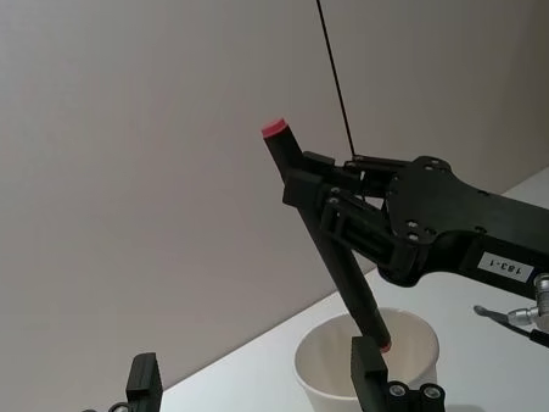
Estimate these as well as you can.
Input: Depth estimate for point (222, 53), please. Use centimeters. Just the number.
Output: 47.3
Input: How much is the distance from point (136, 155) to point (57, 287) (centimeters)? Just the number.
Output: 14.1
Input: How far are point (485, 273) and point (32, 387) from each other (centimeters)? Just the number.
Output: 39.9
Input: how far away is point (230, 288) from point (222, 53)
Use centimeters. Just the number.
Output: 24.5
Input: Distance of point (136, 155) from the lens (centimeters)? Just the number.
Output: 44.4
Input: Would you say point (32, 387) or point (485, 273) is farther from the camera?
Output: point (32, 387)
